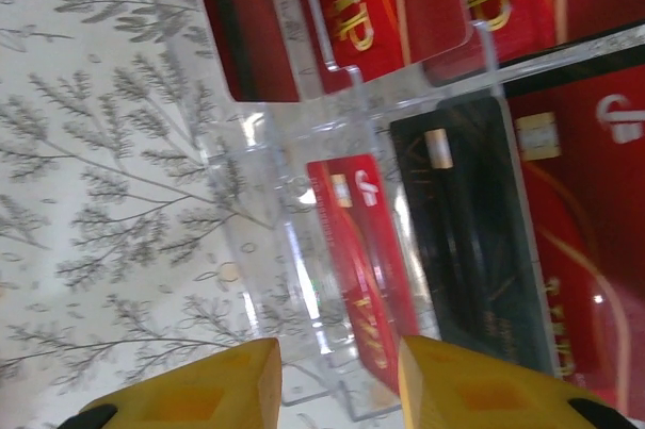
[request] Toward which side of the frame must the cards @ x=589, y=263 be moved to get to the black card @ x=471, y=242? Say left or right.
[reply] left
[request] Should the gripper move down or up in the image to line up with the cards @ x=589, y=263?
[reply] up
